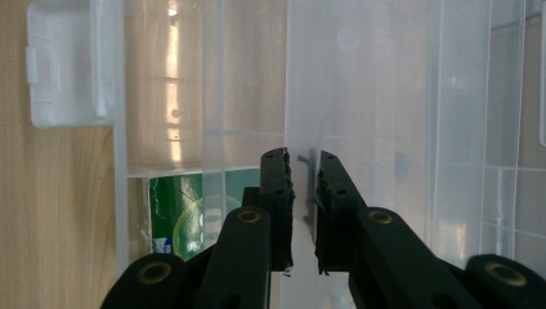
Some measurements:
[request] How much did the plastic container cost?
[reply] Can't tell from the photo.
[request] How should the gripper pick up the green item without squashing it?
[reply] Grip it gently by its edges.
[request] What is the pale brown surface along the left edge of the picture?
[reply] A wood-grain surface, like a tabletop.
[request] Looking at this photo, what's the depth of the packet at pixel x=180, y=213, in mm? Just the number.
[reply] 170
